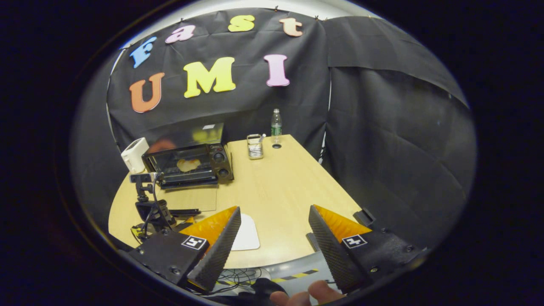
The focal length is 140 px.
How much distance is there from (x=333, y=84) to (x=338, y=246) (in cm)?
117.9

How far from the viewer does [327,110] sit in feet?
3.385

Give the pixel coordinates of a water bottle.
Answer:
[276, 123]

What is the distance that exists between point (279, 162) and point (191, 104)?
2.356 ft

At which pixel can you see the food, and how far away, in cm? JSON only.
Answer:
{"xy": [188, 165], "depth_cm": 46.1}

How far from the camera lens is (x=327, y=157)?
1190mm

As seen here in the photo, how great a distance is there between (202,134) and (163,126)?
21.65 inches

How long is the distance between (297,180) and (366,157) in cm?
62.2

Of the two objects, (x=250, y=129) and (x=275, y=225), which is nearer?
(x=275, y=225)

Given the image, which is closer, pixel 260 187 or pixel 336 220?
pixel 336 220

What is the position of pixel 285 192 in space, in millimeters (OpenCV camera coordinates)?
(46, 145, 459)

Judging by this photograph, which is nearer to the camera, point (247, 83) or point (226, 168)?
point (226, 168)

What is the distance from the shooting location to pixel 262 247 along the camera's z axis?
0.273 m

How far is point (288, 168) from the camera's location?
580 millimetres

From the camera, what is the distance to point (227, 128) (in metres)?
0.879

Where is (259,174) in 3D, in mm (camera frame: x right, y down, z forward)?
(-56, 88, 550)

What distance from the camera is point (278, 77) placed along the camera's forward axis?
2.610 ft

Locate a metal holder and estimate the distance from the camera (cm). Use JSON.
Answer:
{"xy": [255, 146], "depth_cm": 66.2}

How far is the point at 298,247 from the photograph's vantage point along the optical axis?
0.270m

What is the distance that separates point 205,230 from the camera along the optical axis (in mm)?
85
